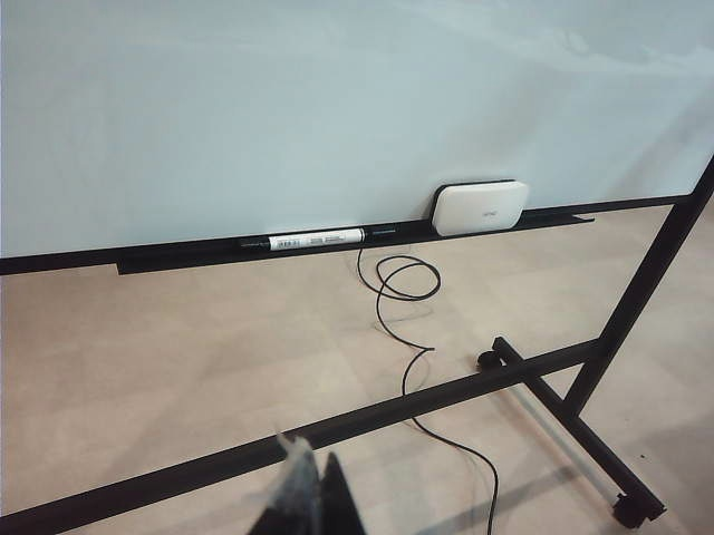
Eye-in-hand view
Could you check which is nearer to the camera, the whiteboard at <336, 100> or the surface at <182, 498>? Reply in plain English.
From the camera's viewpoint, the closer of the whiteboard at <336, 100> and the surface at <182, 498> is the whiteboard at <336, 100>.
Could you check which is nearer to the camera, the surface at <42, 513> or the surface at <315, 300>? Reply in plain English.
From the camera's viewpoint, the closer of the surface at <42, 513> and the surface at <315, 300> is the surface at <42, 513>.
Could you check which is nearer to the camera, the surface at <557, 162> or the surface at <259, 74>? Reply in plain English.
From the camera's viewpoint, the closer of the surface at <557, 162> and the surface at <259, 74> is the surface at <259, 74>.
